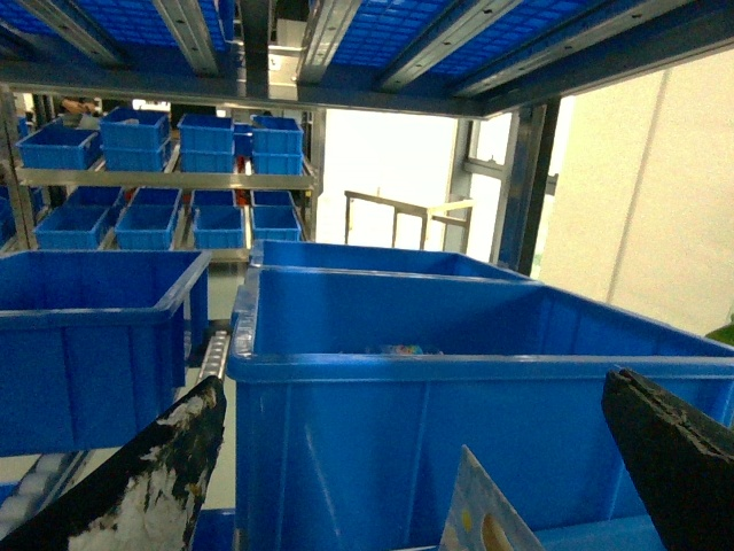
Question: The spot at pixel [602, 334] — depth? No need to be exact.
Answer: 60 centimeters, roughly.

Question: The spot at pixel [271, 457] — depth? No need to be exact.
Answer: 32 centimeters, roughly.

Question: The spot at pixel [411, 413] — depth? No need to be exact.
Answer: 34 centimeters, roughly.

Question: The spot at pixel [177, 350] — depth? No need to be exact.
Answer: 62 centimeters, roughly.

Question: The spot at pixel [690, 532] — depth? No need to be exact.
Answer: 8 centimeters, roughly.

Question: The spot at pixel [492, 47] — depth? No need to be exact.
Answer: 64 centimeters, roughly.

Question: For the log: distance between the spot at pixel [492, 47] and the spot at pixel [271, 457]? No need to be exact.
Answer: The distance is about 60 centimeters.

